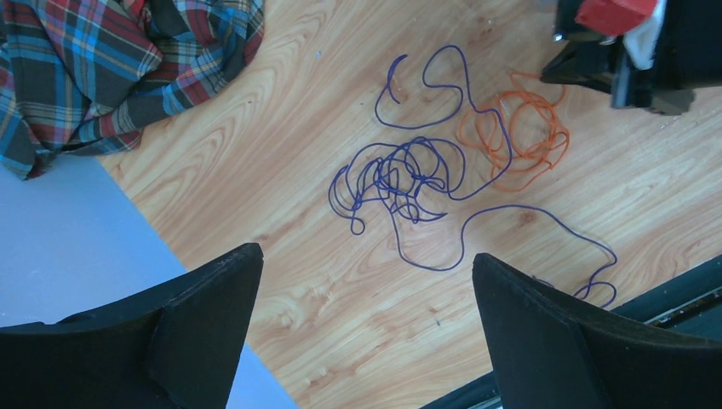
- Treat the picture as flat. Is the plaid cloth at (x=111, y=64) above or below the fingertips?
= above
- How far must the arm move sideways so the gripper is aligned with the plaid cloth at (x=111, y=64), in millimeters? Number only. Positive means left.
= 247
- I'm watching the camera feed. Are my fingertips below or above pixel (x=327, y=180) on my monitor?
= below
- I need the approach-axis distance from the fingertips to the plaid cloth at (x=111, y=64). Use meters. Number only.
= 0.241
